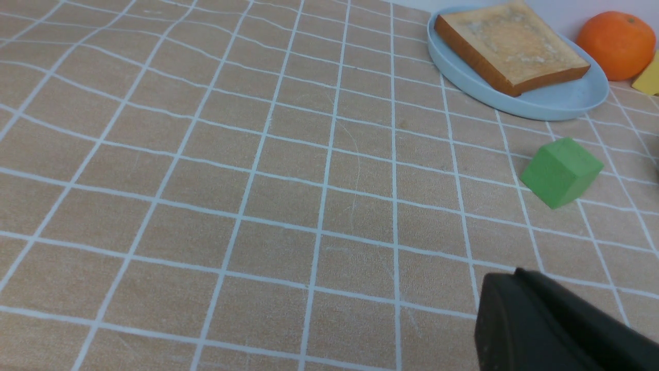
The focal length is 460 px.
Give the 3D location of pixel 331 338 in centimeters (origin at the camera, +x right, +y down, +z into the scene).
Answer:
(-0.1, 7.4, 23.2)

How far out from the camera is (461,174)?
1.129 ft

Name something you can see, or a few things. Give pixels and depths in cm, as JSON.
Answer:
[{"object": "green cube", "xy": [561, 170], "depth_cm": 32.4}]

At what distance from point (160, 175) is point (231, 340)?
0.381 ft

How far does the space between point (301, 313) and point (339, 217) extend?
0.072m

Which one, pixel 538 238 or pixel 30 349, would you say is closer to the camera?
pixel 30 349

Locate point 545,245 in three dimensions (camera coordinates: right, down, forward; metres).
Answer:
(0.142, 0.036, 0.311)

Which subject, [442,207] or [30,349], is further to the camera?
[442,207]

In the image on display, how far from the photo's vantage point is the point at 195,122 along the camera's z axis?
32.4 centimetres

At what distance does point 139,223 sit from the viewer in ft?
0.839

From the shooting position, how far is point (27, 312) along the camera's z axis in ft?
0.690

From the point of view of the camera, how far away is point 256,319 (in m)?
0.231

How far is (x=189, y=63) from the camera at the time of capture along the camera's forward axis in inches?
14.60

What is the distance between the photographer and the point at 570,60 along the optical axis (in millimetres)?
465

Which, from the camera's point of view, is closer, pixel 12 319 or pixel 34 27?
pixel 12 319

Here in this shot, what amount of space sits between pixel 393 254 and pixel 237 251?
0.092 m

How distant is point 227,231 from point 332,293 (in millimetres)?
70

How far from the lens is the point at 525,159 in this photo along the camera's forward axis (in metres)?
0.374
